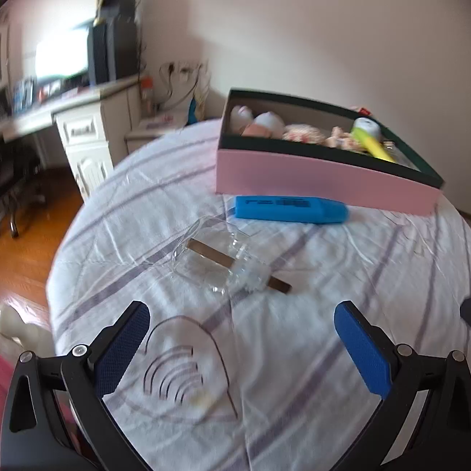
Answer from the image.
Would you mind estimating how wide the blue highlighter at (291, 209) is? No need to be exact.
Best guess: 2 centimeters.
